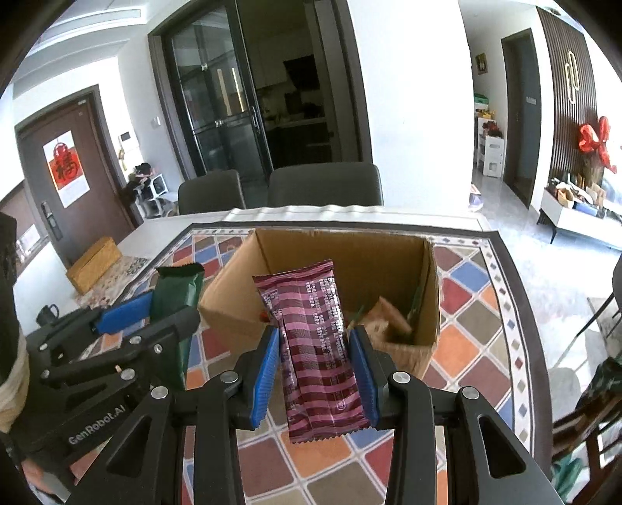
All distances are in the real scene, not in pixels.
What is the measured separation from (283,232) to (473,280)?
1.139 feet

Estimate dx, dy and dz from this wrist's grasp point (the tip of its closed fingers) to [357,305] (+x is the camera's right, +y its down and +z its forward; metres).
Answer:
(0.063, 0.021, 0.223)

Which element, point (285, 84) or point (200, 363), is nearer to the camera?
point (200, 363)

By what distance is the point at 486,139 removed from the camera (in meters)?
2.222

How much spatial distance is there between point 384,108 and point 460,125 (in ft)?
1.387

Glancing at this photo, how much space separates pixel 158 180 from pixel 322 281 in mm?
2300

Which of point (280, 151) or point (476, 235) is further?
point (280, 151)

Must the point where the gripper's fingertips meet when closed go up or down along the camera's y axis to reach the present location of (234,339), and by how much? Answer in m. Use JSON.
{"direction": "down", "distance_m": 0.040}

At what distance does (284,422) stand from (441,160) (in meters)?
1.379

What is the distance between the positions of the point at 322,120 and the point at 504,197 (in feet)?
8.219

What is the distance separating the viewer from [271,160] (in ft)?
5.188

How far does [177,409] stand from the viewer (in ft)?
0.197

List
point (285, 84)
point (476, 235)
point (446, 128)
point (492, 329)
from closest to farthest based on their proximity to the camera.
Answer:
point (492, 329) < point (476, 235) < point (446, 128) < point (285, 84)

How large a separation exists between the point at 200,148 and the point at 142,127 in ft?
2.333

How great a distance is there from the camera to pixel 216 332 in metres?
0.247

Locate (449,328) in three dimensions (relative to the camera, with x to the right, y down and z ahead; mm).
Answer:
(204, 92, 314)

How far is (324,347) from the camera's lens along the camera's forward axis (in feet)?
0.367

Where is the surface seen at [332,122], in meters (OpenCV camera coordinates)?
(0.123, -0.960, 1.383)

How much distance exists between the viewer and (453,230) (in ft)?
1.645

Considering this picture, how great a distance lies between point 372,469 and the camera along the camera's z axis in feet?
0.622

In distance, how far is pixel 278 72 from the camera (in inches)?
100.81

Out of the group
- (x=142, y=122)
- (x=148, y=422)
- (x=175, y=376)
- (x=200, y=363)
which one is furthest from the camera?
(x=142, y=122)

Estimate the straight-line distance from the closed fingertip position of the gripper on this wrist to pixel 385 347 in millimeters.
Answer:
61

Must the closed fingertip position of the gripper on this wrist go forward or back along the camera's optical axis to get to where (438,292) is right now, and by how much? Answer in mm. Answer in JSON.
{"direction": "forward", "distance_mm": 58}

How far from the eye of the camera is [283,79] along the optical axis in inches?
104.43

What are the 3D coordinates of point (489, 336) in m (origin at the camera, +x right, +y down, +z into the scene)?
(0.265, 0.105, 0.281)

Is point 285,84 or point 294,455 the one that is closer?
point 294,455
